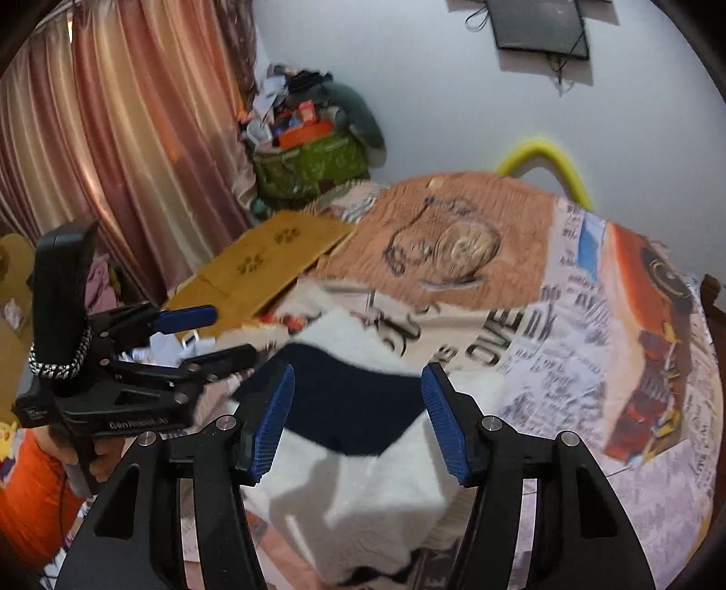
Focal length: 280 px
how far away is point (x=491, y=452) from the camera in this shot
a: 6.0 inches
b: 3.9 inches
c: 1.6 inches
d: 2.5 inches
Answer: d
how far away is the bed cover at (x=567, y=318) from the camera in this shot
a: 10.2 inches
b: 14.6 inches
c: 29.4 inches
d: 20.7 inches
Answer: a
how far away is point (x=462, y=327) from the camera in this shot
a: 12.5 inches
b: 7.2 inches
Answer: a
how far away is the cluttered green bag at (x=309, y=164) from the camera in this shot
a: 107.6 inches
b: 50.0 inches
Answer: b
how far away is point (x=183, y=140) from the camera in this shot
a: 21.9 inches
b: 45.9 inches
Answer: b
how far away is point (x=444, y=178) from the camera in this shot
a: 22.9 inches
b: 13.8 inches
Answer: a
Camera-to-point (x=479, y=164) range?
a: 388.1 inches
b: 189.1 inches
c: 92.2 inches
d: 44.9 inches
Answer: d
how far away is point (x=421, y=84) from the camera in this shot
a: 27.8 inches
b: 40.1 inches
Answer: b
